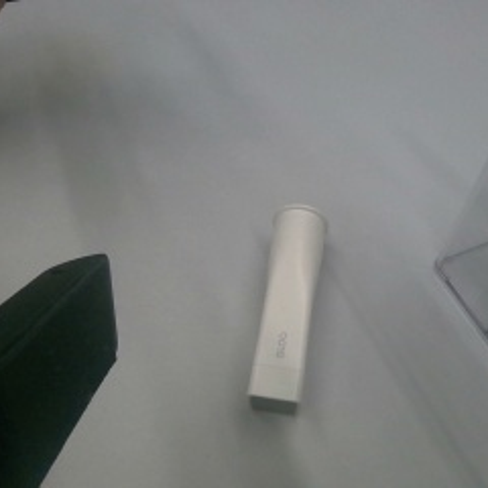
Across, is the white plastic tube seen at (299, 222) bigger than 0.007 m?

yep

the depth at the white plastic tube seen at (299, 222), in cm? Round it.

20

